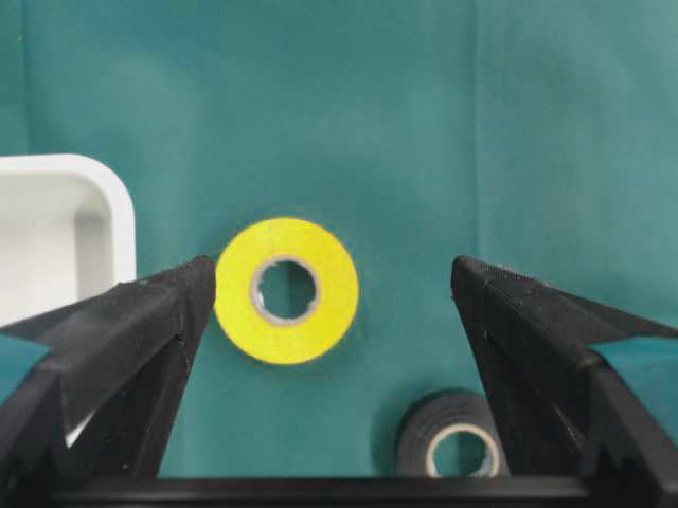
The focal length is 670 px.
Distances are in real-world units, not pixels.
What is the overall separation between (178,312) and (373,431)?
24.2 centimetres

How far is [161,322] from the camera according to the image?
0.13 m

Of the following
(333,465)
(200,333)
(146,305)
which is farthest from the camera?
(333,465)

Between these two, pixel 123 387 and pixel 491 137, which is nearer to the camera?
pixel 123 387

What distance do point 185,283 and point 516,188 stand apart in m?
0.26

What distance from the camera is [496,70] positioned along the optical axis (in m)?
0.36

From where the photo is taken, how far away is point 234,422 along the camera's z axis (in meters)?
0.36

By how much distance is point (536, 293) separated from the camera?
5.00 inches

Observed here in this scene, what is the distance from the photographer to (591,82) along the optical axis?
14.36 inches

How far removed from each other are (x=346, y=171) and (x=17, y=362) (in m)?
0.28

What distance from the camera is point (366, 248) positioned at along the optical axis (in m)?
0.36

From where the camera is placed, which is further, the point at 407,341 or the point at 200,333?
the point at 407,341

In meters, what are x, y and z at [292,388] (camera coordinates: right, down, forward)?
(-0.019, 0.074, 0.359)

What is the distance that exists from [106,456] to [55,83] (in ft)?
0.95

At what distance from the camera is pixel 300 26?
364 mm

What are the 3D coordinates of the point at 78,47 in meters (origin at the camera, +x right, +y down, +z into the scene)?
(-0.135, -0.109, 0.362)

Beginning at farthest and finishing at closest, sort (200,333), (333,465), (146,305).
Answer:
(333,465) → (200,333) → (146,305)

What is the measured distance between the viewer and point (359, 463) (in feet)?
1.17

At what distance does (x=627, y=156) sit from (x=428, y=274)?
12.6cm

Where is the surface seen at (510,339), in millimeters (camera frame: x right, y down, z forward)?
(34, 17, 127)

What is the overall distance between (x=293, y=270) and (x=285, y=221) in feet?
0.10

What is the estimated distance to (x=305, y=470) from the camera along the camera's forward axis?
0.36m
